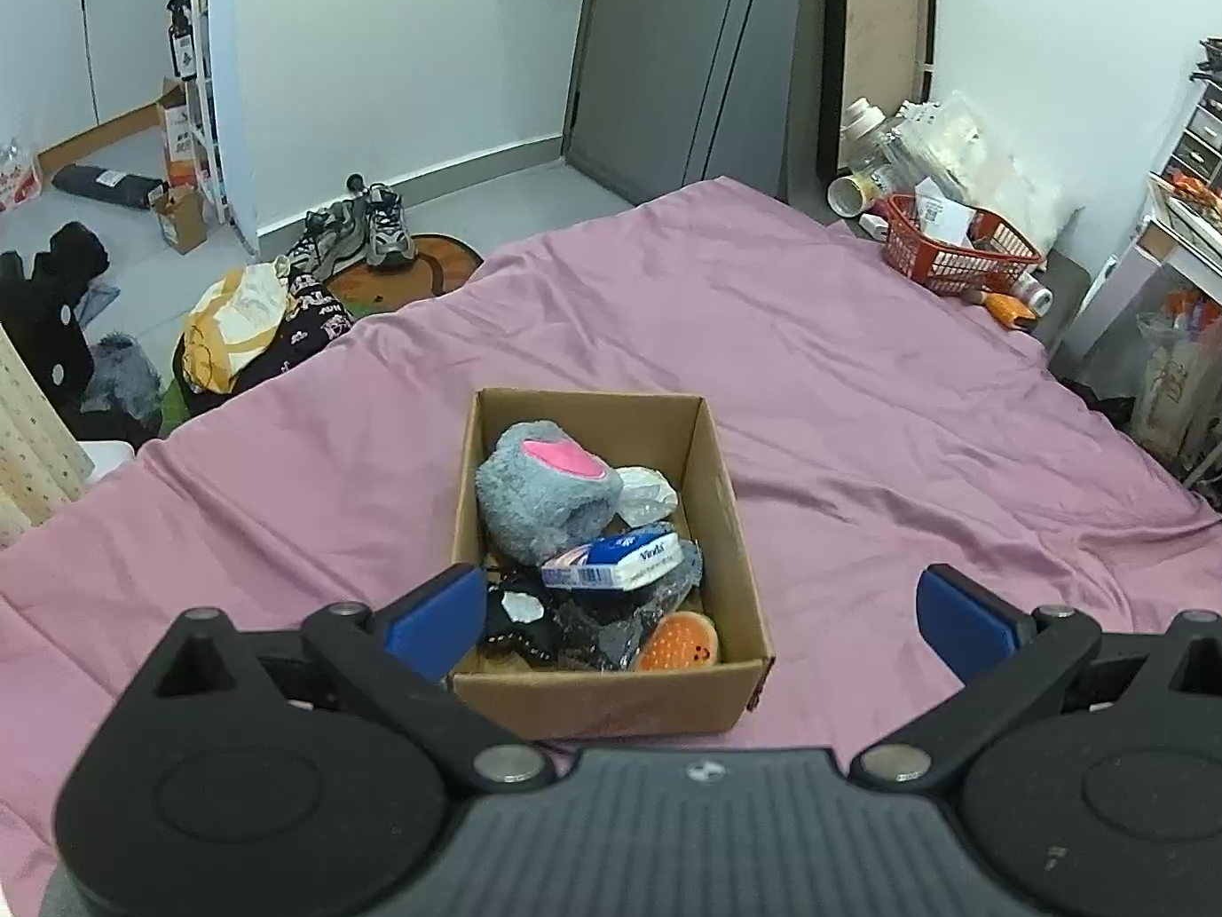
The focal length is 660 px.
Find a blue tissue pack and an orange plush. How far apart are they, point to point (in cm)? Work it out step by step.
Blue tissue pack: pixel (617, 562), depth ≈ 33.4 cm
Orange plush: pixel (677, 639), depth ≈ 34.6 cm
Gap across the image ≈ 5.6 cm
Depth gap = 34.6 − 33.4 = 1.2 cm
Straight-line distance = √(gap across the image² + depth gap²) = √(5.6² + 1.2²) = 5.7 cm
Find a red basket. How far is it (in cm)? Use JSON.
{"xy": [950, 256], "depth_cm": 73.3}
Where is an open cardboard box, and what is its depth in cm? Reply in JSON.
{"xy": [718, 494], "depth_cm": 37.9}
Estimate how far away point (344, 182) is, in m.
1.26
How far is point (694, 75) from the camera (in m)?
1.36
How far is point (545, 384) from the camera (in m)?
0.52
